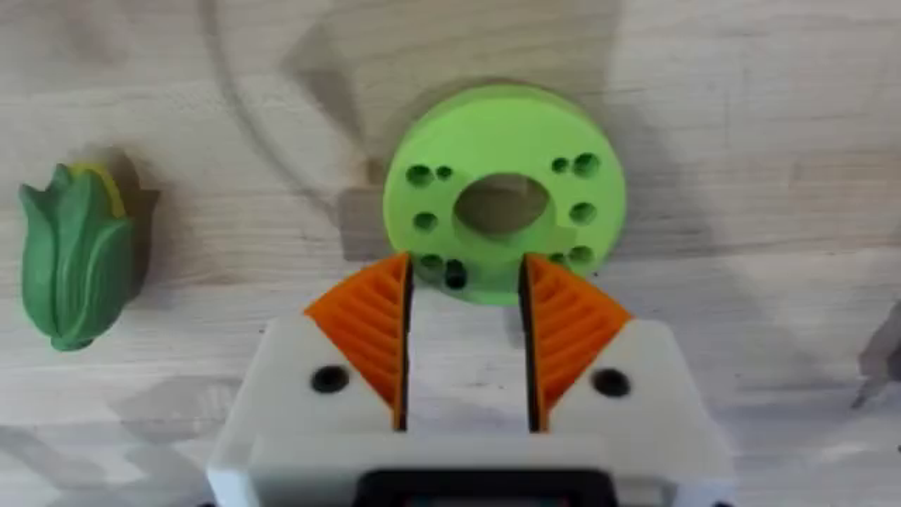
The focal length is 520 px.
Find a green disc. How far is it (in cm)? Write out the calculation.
Pixel: (504, 128)
Edge pixels: (388, 236), (611, 149)
Size in the image = √((611 - 388)² + (236 - 149)²) = 239 px
True size ≈ 8.6 cm
Depth = focal length × true size / size in the image = 520 × 8.6 / 239 = 18.7 cm
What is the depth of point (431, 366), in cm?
26.3
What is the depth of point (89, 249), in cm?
19.2
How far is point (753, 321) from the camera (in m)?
0.24
